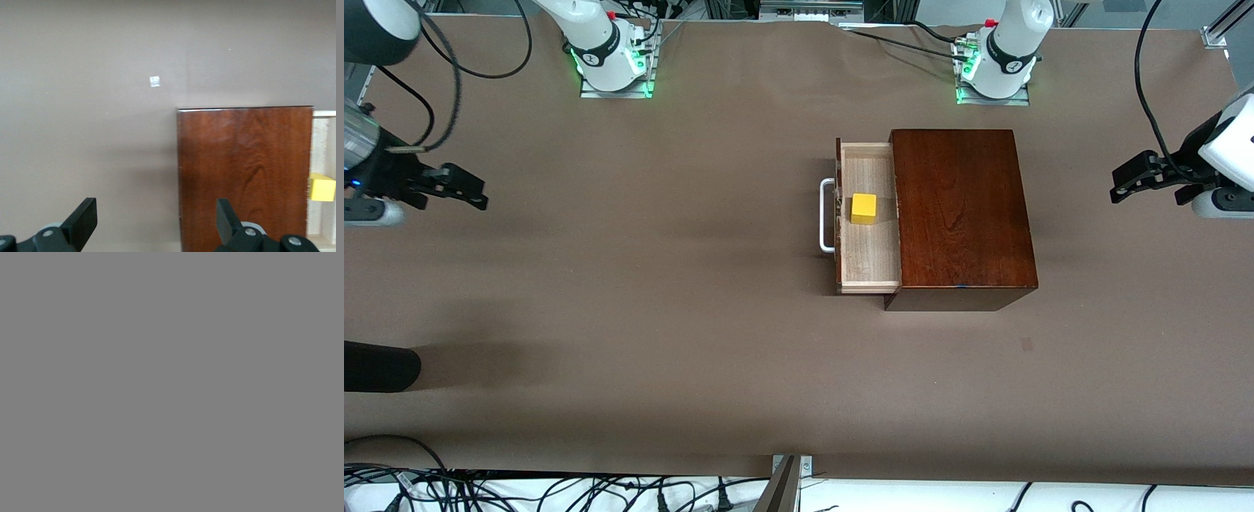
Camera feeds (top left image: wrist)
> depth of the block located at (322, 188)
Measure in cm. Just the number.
44.3
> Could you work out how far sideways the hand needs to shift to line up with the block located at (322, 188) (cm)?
right 34.4
